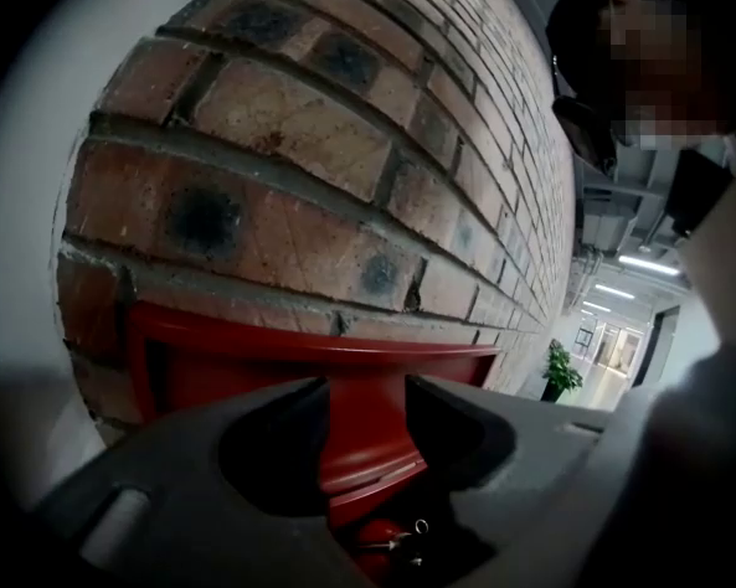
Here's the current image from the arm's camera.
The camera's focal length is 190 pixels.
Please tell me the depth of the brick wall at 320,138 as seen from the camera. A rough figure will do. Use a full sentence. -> Seen from the camera, the brick wall at 320,138 lies at a depth of 83 millimetres.
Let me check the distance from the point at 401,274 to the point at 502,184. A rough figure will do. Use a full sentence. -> The point at 401,274 and the point at 502,184 sit about 213 millimetres from each other.
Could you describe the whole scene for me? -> A fisheye view from a gripper shows its two dark-padded jaws in front of a red box-like container set against a brick wall, with a red object and a small metal ring visible inside or below. To the right, a bright corridor with ceiling lights and a leafy green plant stretches away. A person's head, with the face pixelated, is partly visible in the upper right corner.
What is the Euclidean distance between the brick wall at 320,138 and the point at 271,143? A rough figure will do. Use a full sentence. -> The actual distance between the brick wall at 320,138 and the point at 271,143 is close to 27 millimetres.
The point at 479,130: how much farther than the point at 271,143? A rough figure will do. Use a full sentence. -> With the point at 271,143 set to zero depth, the point at 479,130 sits at 77 millimetres.
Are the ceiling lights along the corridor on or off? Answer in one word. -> On
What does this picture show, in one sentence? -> It shows a gripper's jaws reaching toward a red container beside a brick wall in an indoor corridor.
